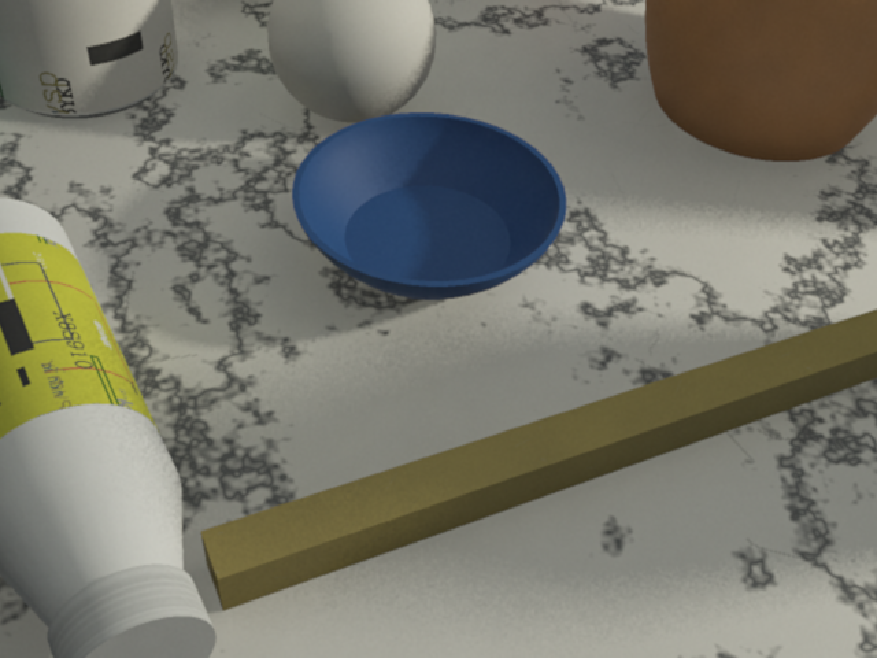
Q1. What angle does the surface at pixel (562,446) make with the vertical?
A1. approximately 90°

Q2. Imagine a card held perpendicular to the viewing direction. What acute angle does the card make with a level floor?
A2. approximately 44°

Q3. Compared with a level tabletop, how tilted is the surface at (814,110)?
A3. approximately 79°

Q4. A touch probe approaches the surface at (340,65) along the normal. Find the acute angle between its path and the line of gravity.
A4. approximately 77°

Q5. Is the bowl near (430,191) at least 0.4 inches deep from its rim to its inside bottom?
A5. yes

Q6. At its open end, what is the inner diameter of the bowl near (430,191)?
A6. approximately 3.0 inches

